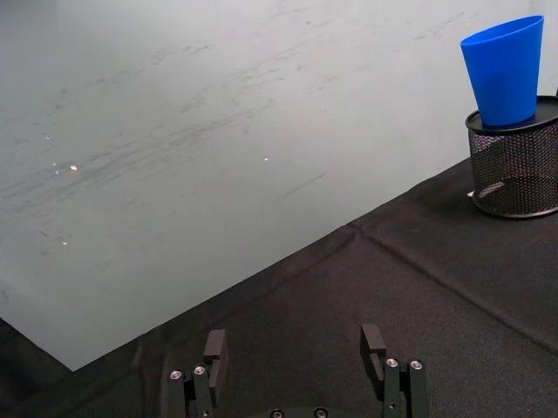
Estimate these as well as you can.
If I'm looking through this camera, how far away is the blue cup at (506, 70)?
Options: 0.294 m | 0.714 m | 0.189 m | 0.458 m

0.294 m

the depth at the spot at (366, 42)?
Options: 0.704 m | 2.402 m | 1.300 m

0.704 m

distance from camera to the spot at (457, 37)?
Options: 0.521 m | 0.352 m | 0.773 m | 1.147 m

0.773 m

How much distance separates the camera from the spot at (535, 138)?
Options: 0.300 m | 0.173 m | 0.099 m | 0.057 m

0.300 m

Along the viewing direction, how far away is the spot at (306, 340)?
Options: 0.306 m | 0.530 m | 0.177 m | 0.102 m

0.306 m

